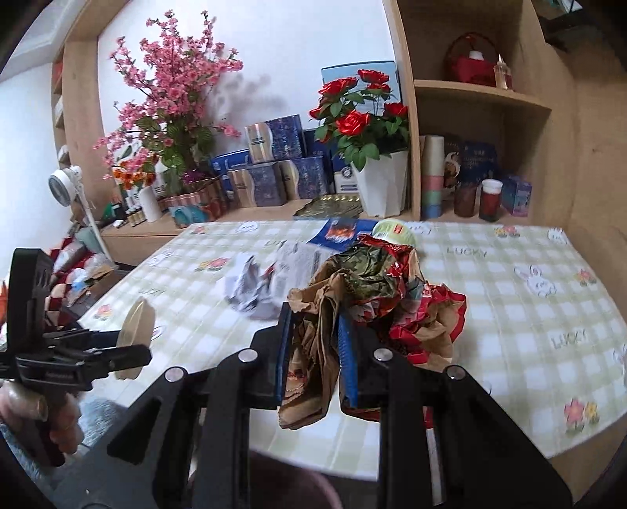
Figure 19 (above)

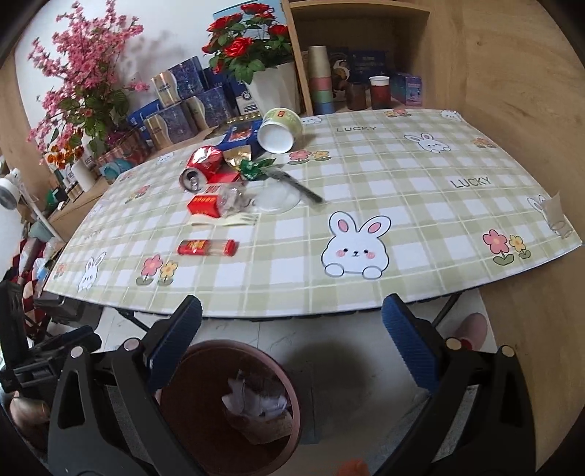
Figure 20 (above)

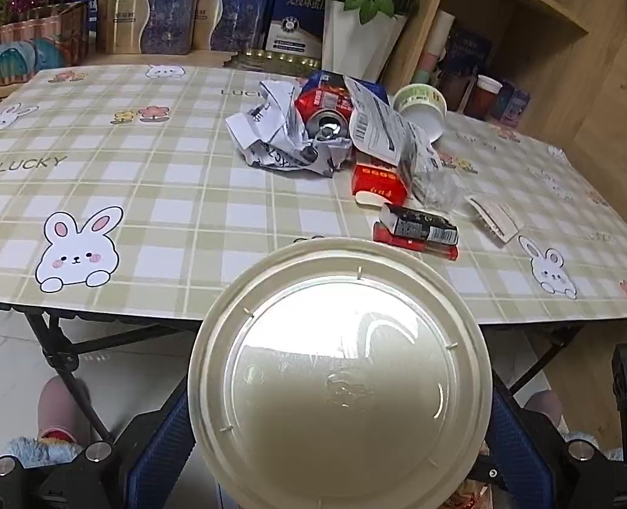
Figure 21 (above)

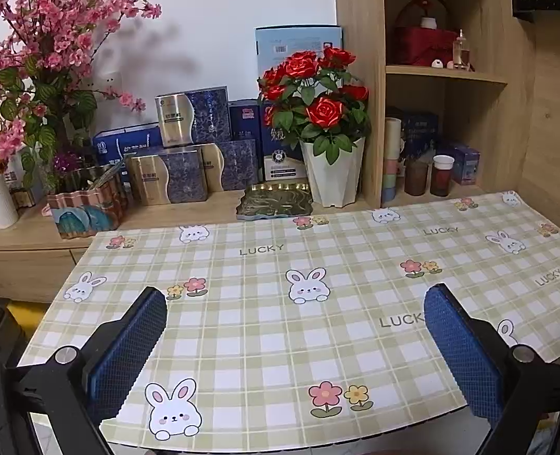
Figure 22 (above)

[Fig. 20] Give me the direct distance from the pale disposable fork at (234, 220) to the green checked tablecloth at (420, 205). About 0.252 meters, straight-line.
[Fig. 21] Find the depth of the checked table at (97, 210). I'd say 0.291 meters.
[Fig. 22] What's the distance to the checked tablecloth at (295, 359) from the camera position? Somewhere near 0.429 meters.
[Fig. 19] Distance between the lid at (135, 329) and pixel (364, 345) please Around 0.192 meters.
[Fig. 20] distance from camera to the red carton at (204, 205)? Roughly 0.317 meters.
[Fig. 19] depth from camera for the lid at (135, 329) It's 0.159 meters away.
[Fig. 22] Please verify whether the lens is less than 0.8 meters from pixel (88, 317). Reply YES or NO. YES
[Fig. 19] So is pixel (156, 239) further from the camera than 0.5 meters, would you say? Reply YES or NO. YES
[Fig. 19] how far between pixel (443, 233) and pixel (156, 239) Just about 1.175 meters.
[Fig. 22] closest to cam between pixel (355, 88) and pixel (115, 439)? Pixel (115, 439) is the nearer one.
